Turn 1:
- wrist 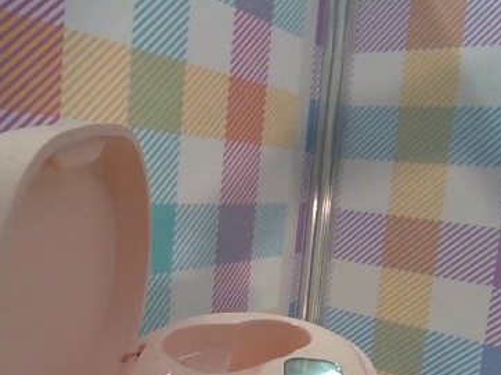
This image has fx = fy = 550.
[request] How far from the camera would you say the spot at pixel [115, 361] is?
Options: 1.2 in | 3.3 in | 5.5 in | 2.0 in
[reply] 3.3 in
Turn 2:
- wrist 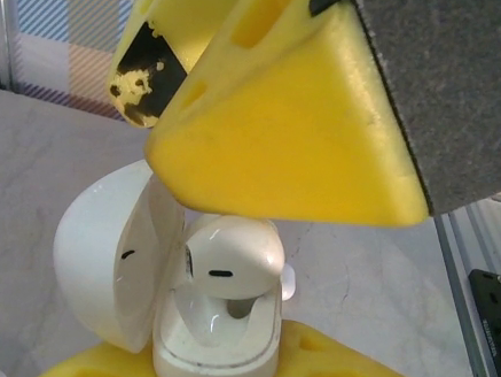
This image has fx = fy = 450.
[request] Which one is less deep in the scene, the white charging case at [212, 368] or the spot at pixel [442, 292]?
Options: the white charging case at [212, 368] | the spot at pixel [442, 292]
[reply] the white charging case at [212, 368]
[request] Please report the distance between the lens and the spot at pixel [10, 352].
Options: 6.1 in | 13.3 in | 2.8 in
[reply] 13.3 in
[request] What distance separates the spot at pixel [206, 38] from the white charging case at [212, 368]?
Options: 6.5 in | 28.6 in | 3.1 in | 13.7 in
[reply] 3.1 in
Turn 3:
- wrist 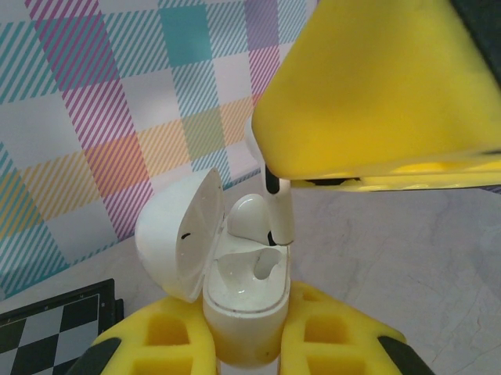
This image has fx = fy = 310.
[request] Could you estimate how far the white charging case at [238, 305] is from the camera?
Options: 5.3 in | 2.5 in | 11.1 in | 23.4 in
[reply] 2.5 in
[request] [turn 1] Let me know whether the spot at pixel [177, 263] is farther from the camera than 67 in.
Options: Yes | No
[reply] No
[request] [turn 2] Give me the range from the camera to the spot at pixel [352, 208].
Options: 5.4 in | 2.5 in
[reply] 2.5 in
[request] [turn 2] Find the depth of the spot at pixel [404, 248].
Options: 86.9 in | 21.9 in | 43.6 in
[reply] 21.9 in
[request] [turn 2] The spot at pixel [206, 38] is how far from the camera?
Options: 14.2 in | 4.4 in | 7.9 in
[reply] 4.4 in
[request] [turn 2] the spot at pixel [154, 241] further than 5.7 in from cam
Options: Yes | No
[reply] No
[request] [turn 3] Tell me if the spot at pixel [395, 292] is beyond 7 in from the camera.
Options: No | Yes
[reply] Yes
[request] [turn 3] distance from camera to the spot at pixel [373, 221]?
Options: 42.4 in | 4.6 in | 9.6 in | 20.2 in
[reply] 20.2 in
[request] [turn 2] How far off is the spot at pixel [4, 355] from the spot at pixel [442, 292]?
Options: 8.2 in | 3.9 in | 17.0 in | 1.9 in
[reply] 17.0 in
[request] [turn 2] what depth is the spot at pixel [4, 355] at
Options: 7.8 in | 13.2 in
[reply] 13.2 in
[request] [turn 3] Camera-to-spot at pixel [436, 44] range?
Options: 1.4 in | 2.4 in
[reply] 1.4 in
